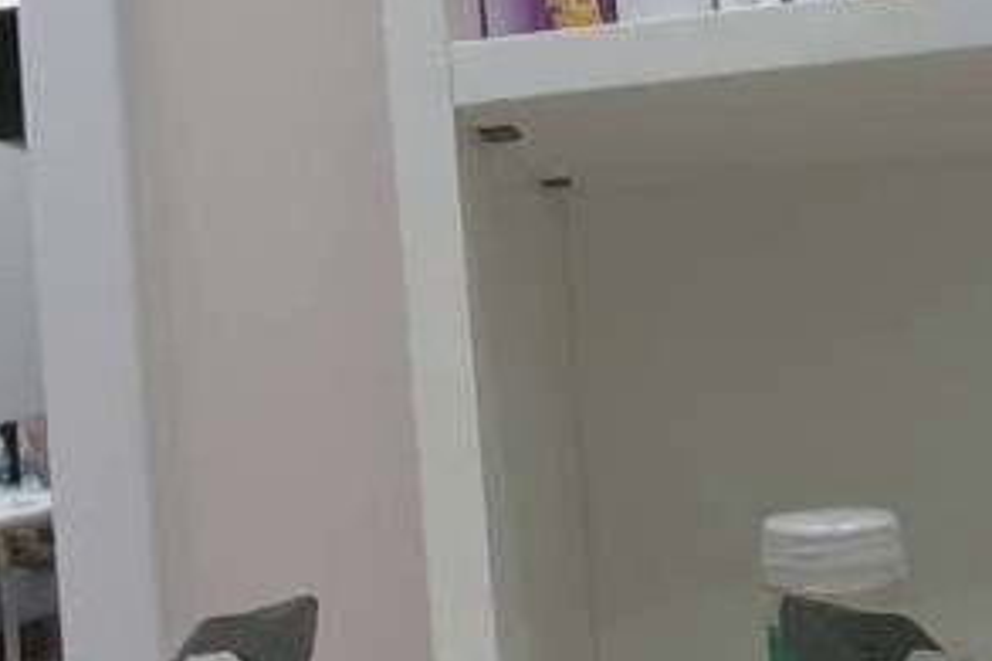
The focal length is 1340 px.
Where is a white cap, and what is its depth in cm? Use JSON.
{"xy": [827, 561], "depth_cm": 37.0}
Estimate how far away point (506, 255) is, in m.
0.44
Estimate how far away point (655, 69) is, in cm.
36.2
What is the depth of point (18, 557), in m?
4.68
